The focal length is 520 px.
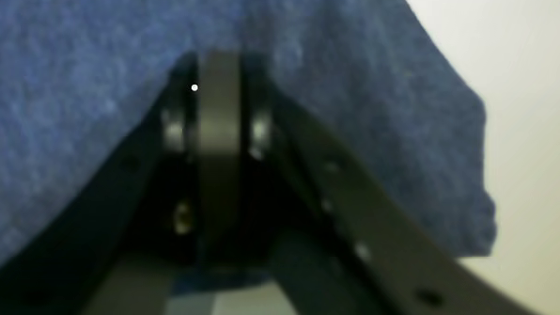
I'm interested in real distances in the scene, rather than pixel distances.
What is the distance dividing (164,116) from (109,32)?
3.8 centimetres

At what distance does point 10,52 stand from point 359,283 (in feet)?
0.319

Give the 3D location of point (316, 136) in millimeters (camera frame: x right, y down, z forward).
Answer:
(6, -4, 92)

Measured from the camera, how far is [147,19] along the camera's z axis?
11.9 cm

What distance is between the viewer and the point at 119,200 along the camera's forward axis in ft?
0.249

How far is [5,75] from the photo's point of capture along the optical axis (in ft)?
0.384

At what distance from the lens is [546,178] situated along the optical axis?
0.154 meters

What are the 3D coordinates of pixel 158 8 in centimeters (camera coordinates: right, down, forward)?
(-2.9, -3.6, 11.9)

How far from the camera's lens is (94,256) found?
2.56 inches

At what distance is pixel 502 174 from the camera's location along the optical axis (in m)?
0.150

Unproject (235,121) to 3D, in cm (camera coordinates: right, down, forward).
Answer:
(-0.8, -0.7, 9.4)

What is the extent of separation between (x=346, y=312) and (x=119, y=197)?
0.036 metres

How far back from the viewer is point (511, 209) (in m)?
0.153

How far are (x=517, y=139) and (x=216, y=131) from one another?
9.7 cm

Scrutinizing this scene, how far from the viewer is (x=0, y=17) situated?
116 mm

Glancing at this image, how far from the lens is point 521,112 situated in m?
0.148
